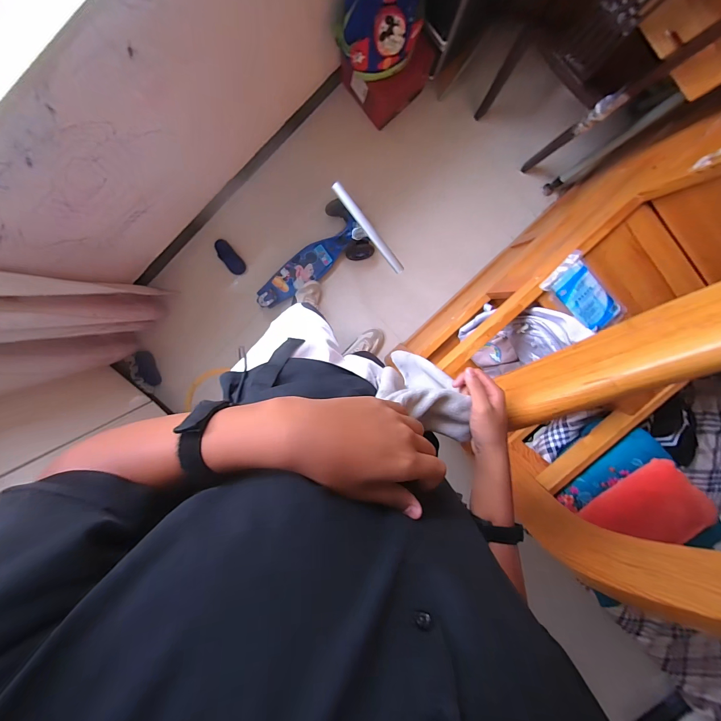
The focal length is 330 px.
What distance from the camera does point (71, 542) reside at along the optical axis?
0.18 metres

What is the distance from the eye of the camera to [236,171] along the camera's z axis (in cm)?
124.3

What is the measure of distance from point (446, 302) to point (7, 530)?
1.30 metres

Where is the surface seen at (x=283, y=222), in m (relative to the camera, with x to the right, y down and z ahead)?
(-0.346, -0.620, 1.463)

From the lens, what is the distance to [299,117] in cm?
125.8

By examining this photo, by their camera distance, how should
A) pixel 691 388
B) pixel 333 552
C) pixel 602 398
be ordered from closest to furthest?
pixel 333 552, pixel 602 398, pixel 691 388

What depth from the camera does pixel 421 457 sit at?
274 millimetres

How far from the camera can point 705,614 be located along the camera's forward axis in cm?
53.7

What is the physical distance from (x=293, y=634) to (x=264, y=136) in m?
1.49

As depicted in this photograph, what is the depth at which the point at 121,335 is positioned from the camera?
1232 mm

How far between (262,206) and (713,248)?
1446mm

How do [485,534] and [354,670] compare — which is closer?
[354,670]

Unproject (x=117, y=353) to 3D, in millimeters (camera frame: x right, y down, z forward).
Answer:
(-1015, -30, 1360)

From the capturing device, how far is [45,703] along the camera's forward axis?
0.387 feet

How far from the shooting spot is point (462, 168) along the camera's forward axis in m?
1.44

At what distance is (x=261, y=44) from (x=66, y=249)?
81.4 cm

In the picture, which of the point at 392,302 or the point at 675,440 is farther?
the point at 392,302

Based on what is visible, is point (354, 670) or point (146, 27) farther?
point (146, 27)

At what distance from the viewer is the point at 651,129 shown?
1063 millimetres

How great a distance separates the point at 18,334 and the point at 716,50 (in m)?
1.77

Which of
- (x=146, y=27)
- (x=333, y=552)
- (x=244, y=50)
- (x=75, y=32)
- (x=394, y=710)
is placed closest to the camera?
(x=394, y=710)

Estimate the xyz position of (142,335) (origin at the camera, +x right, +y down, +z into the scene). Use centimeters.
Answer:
(-96.1, -11.2, 143.5)

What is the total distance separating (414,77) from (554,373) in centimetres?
126.9
